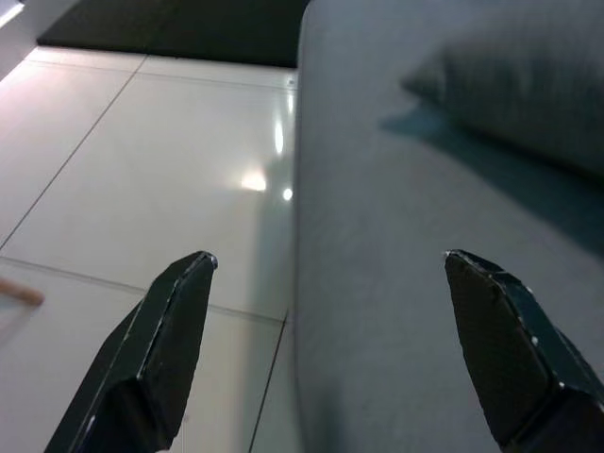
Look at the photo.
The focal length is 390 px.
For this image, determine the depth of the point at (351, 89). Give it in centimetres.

The point at (351, 89) sits 36.3 cm from the camera.

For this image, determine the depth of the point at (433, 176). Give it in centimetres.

The point at (433, 176) sits 29.4 cm from the camera.

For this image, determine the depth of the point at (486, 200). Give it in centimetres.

The point at (486, 200) sits 28.1 cm from the camera.

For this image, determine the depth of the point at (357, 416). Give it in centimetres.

The point at (357, 416) sits 21.4 cm from the camera.

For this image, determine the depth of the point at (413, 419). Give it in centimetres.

The point at (413, 419) sits 19.9 cm from the camera.

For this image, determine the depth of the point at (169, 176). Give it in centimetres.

The point at (169, 176) sits 82.6 cm from the camera.

